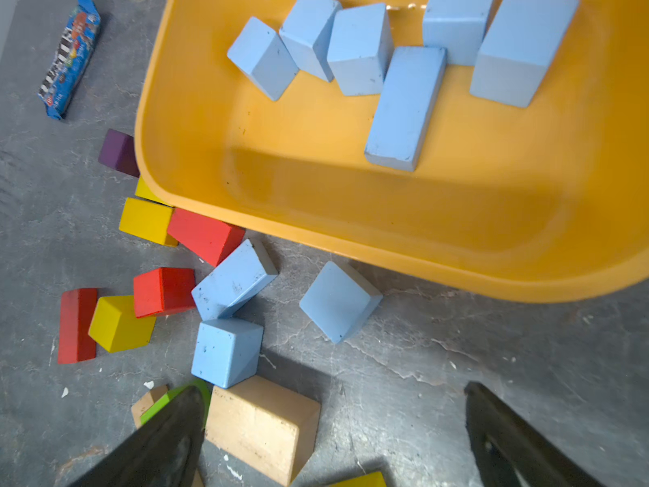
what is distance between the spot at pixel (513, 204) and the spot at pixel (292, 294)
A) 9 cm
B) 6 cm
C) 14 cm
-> C
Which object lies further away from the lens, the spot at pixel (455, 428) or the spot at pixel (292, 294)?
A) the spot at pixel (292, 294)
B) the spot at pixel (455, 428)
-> A
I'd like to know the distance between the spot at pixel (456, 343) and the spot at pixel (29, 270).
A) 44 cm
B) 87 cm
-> A
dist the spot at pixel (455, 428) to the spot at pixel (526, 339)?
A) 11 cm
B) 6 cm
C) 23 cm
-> B
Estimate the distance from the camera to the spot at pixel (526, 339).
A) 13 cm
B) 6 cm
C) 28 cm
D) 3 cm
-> A
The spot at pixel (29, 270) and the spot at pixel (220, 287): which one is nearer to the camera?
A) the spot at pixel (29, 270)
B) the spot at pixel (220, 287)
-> B
